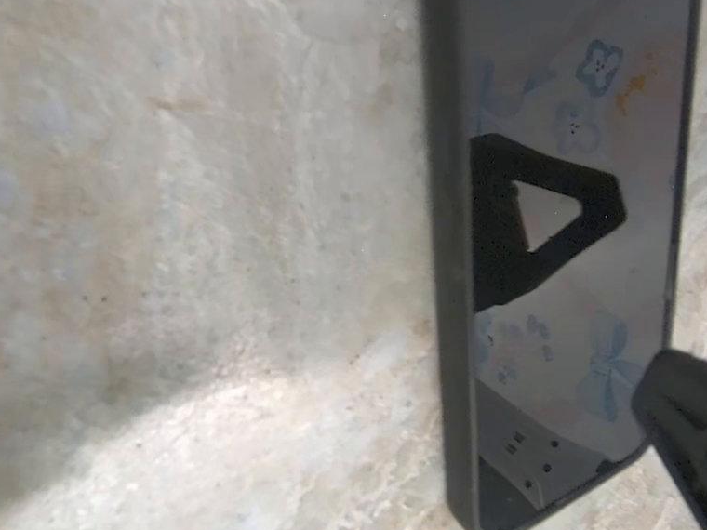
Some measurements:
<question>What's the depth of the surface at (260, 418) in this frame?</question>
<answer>Looks like 12.9 cm.</answer>
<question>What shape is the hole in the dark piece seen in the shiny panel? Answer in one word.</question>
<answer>Triangular</answer>
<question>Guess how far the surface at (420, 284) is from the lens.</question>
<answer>Roughly 14.6 cm.</answer>
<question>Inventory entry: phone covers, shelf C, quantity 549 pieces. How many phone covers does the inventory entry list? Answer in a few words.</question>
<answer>549 pieces</answer>
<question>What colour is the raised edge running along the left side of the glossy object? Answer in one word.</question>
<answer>Black</answer>
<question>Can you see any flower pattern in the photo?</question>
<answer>Yes, you can.</answer>
